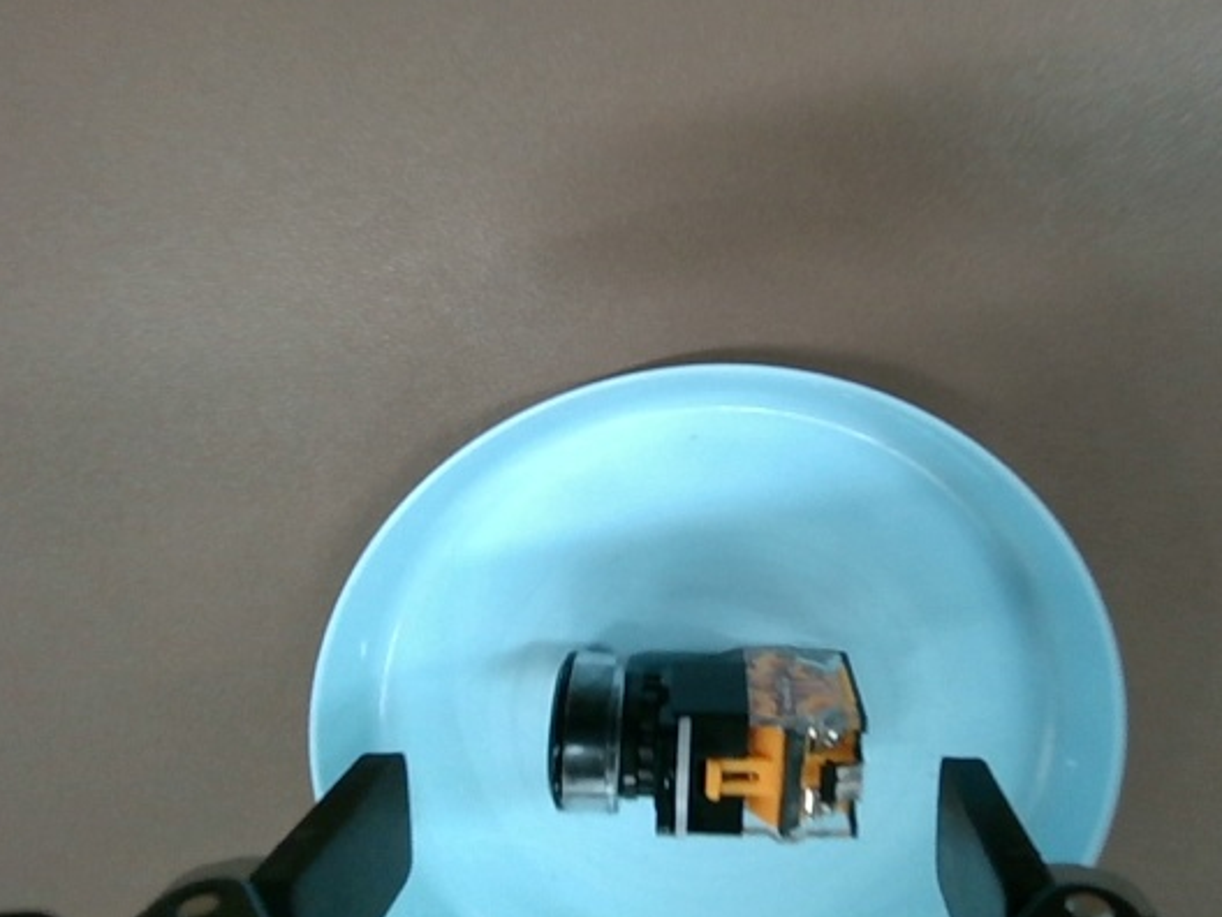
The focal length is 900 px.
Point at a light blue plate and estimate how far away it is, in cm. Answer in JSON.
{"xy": [713, 503], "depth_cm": 20.3}
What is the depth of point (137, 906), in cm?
23.0
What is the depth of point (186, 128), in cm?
18.6
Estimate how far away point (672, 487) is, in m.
0.201
